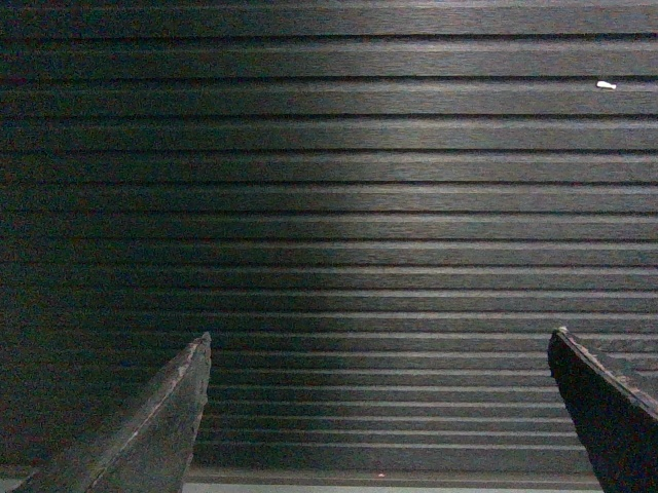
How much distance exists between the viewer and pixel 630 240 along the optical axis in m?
0.300

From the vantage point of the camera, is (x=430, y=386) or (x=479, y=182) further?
(x=430, y=386)

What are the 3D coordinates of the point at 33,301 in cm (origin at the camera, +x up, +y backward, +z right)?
(-3.9, -33.6, -24.9)

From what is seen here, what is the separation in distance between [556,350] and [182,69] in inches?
9.80

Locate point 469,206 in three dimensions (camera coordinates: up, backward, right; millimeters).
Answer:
(33, -288, 92)

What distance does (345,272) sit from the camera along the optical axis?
31.7cm

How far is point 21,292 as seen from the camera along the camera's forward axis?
0.330 metres

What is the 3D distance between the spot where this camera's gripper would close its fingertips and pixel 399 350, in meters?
0.265

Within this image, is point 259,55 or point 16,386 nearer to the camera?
point 259,55

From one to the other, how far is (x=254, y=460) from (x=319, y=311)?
0.219 m

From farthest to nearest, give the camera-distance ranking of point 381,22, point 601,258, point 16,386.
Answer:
point 16,386 > point 601,258 > point 381,22

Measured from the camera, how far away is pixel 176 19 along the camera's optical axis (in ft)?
0.768

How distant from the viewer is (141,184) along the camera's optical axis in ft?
0.918

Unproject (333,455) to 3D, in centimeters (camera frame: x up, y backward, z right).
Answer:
(-21.6, -44.0, -0.4)

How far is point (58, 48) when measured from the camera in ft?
0.807

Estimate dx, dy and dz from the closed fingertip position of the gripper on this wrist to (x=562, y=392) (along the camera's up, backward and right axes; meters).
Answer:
(-0.008, 0.010, 0.041)

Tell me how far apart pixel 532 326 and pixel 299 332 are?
19.3cm

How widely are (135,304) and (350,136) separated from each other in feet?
0.712

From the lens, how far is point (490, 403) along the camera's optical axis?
0.381 meters

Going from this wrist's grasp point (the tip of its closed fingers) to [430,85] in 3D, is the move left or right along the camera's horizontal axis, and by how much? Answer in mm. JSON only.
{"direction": "right", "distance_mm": 47}

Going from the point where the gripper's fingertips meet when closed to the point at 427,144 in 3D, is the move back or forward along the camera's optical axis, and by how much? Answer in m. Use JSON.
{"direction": "forward", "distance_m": 0.163}

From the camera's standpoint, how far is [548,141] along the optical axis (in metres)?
0.262

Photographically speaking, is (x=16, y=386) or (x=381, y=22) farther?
(x=16, y=386)

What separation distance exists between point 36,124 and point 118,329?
0.166 m

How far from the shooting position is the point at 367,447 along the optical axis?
0.426 m

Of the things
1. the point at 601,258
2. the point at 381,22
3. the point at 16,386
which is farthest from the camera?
the point at 16,386

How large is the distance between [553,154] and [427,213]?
0.292 ft
